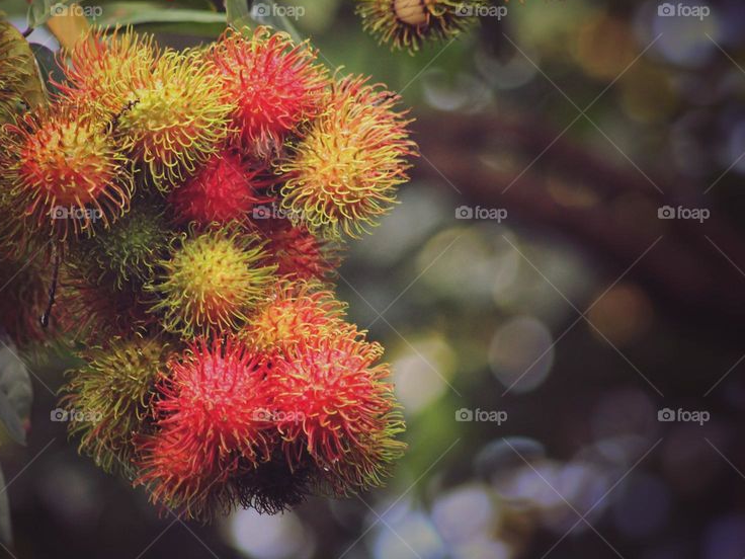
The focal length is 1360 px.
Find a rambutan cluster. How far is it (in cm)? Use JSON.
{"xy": [205, 259], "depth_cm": 49.2}
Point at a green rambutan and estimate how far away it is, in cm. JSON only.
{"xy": [347, 161], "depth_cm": 50.5}
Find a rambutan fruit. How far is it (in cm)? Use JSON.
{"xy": [205, 426], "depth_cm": 48.1}
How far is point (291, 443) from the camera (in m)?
0.493
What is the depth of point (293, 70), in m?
0.506
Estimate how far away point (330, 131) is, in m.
0.514
